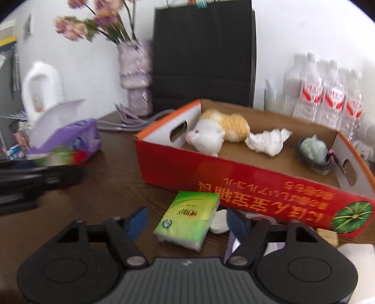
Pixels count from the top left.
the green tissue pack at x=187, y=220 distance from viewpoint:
6.5 in
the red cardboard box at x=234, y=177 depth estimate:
6.8 in
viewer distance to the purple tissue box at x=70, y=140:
9.7 in
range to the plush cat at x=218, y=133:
11.6 in
